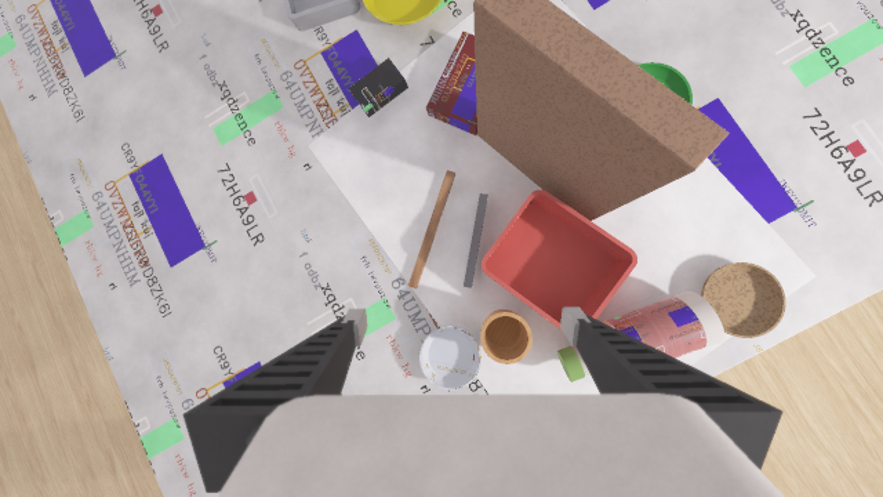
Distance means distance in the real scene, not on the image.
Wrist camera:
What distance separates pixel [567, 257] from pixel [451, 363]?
approx. 6 in
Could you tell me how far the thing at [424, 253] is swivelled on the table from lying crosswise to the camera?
approx. 71°
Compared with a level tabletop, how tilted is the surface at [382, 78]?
approx. 0°
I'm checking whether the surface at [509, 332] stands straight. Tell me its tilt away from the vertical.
approx. 90°
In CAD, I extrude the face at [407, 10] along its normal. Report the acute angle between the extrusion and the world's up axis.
approx. 0°
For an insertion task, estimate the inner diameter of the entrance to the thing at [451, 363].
approx. 2 in
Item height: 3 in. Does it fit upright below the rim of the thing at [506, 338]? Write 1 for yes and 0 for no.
0
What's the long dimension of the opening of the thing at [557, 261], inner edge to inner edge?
approx. 4 in
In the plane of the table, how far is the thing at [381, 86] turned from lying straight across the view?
approx. 35°
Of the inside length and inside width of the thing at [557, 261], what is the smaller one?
approx. 3 in
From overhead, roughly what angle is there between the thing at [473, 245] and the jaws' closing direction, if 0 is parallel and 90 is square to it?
approx. 79°
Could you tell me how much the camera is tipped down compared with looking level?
approx. 82°
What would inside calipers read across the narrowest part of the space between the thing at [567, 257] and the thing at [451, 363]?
approx. 2 in
